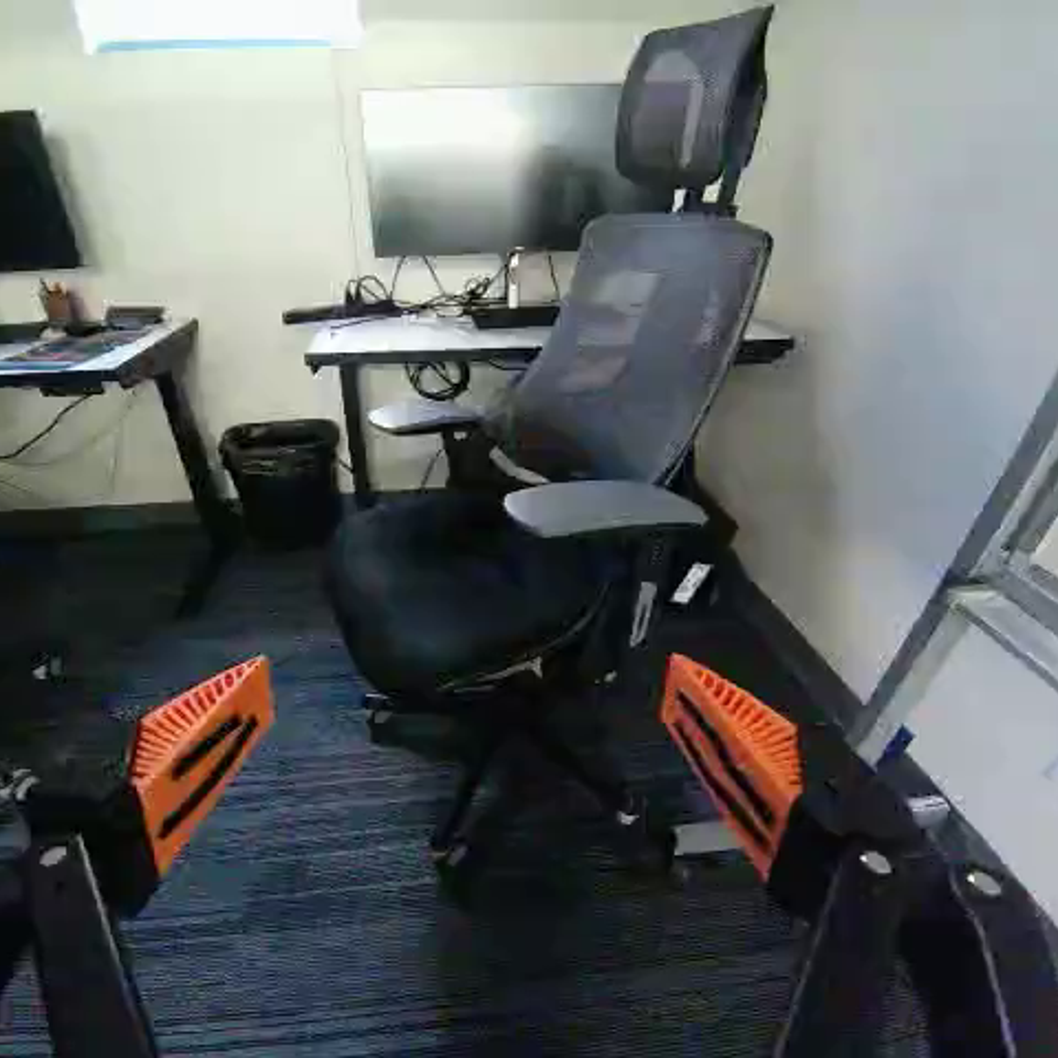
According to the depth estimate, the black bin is 1.73 metres from the camera.
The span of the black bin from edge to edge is 0.32 metres.
